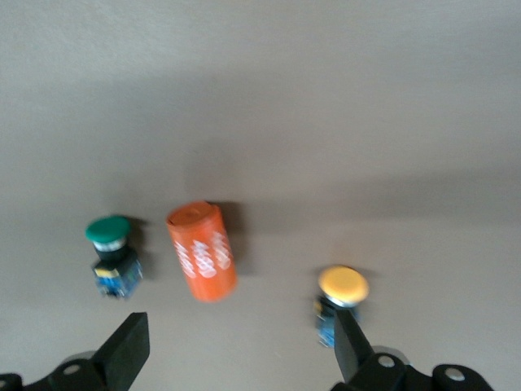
### I need to line up with the orange can at (196, 227). How far sideways?
[A] 1.7 in to the right [B] 1.7 in to the left
[B] 1.7 in to the left

### Tell me how much farther the gripper must advance to line up with the orange can at (196, 227).
[A] 3.6 in [B] 13.2 in [C] 6.9 in
[A] 3.6 in

